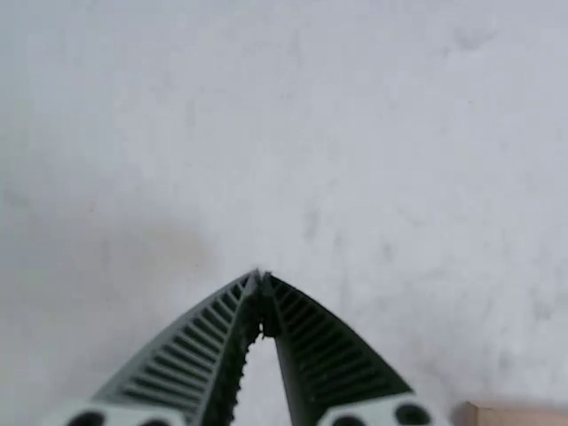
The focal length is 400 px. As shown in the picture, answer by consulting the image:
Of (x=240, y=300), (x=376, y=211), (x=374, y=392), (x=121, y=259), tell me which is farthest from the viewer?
(x=376, y=211)

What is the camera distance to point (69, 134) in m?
0.157

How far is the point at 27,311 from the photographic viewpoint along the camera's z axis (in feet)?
0.474

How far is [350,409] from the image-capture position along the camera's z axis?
7.7 centimetres

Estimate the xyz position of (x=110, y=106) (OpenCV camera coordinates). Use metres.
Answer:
(-0.070, -0.044, 0.162)

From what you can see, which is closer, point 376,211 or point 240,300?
point 240,300

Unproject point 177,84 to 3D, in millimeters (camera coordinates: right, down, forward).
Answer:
(-45, -54, 169)

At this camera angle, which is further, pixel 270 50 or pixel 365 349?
pixel 270 50

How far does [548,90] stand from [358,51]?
0.100m

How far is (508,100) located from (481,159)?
0.036m

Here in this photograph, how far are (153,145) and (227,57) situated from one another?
0.168 feet

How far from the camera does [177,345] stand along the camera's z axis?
94mm

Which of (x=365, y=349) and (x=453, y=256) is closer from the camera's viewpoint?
(x=365, y=349)

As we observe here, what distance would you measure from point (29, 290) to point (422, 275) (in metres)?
0.154

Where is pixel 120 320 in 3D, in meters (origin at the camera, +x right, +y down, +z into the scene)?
(-0.061, 0.040, 0.149)

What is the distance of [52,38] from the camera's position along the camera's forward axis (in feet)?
0.534

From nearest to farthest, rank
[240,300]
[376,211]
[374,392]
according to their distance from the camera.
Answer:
[374,392]
[240,300]
[376,211]

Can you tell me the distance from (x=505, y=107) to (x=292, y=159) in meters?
0.110

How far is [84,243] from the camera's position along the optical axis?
0.152 m

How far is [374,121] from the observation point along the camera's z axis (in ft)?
0.594

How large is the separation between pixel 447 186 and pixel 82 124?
15.7 cm

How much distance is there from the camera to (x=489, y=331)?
174 mm

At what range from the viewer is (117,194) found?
0.157 meters
